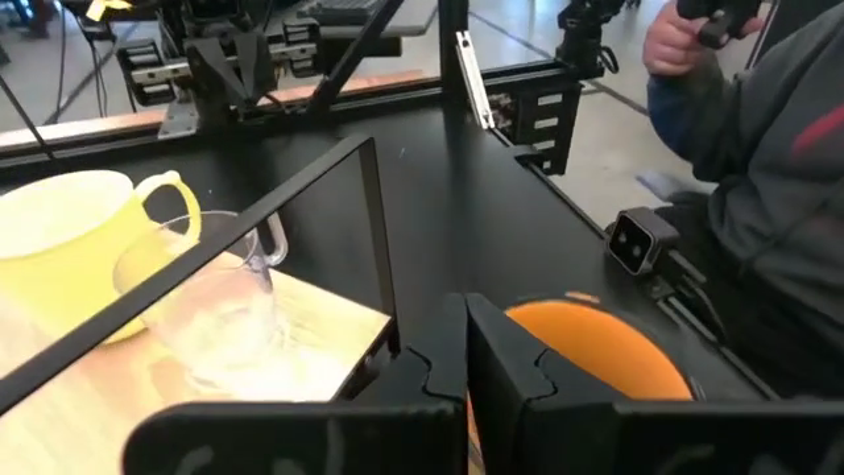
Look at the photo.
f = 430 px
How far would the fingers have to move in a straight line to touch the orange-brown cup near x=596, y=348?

144 mm

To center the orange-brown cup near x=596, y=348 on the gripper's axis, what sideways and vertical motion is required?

right by 79 mm / down by 74 mm

